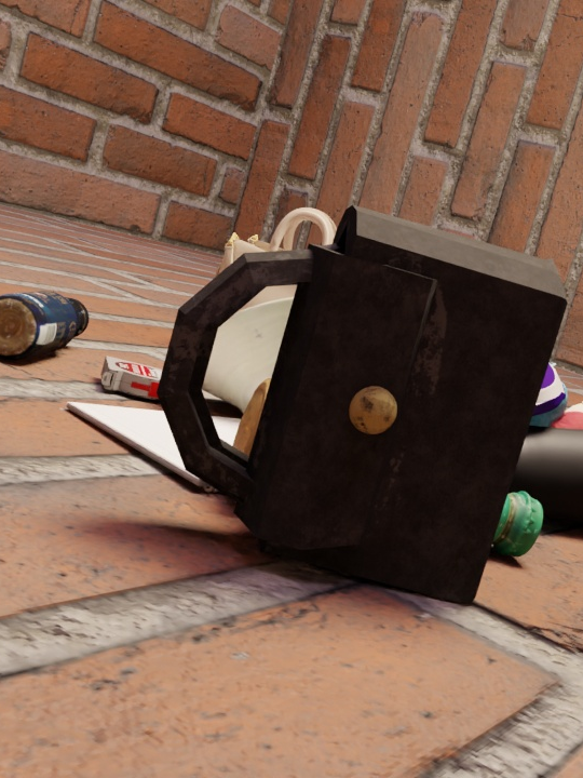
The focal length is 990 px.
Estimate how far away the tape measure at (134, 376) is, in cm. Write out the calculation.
Opposite edges: (101, 372), (158, 386)
Actual size ≈ 5.1 cm
Size in pixels = √((158 - 101)² + (386 - 372)²) = 59 px
Distance = focal length × actual size / size in pixels = 990 × 5.1 / 59 = 85.6 cm
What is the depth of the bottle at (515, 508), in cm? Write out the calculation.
Opposite edges: (243, 413), (537, 538)
Actual size ≈ 21.1 cm
Size in pixels = √((537 - 243)² + (538 - 413)²) = 319 px
Distance = focal length × actual size / size in pixels = 990 × 21.1 / 319 = 65.5 cm
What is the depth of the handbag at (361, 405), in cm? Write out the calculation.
Opposite edges: (172, 325), (527, 434)
Actual size ≈ 20.4 cm
Size in pixels = √((527 - 172)² + (434 - 325)²) = 371 px
Distance = focal length × actual size / size in pixels = 990 × 20.4 / 371 = 54.4 cm
